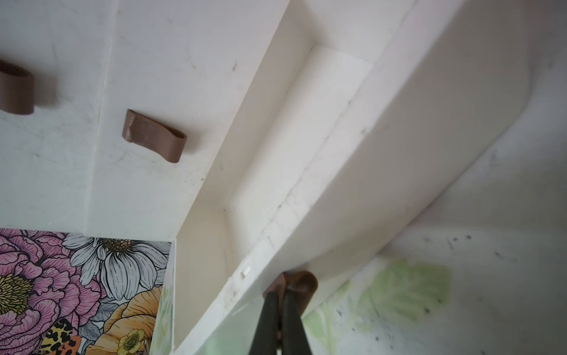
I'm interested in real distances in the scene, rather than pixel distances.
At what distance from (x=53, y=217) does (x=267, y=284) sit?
0.180 meters

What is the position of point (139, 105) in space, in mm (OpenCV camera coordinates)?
(-84, -45, 119)

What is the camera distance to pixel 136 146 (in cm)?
13.4

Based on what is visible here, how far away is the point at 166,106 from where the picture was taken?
0.407 feet

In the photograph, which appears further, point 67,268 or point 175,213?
point 67,268

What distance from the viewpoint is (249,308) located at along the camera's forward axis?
0.093 metres

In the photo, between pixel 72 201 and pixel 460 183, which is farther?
pixel 72 201

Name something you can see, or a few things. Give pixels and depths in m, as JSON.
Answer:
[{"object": "brown loop handle", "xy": [301, 281], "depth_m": 0.091}]

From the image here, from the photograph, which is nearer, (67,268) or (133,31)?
(133,31)

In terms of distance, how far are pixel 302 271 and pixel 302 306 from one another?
0.017 metres

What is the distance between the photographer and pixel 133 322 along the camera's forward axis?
21.64 inches

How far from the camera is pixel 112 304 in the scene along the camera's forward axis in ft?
1.739

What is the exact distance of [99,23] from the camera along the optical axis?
0.094 m

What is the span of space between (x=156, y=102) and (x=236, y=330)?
5.09 inches

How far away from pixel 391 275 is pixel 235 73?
0.146 meters

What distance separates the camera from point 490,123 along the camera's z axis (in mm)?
78

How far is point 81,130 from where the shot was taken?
0.392 feet

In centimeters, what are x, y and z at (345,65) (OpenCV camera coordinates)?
(5.2, -8.8, 15.6)
